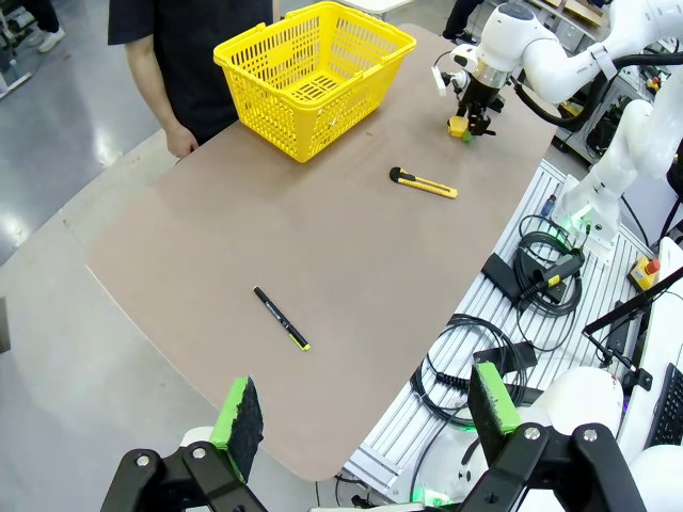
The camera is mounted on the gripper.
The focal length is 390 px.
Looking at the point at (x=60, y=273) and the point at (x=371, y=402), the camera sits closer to the point at (x=371, y=402).
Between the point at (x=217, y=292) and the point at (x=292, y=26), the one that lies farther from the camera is the point at (x=292, y=26).
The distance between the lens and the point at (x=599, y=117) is 1.87 meters.
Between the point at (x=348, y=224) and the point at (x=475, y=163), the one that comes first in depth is the point at (x=348, y=224).
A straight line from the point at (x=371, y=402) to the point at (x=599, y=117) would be 2.28 meters long.
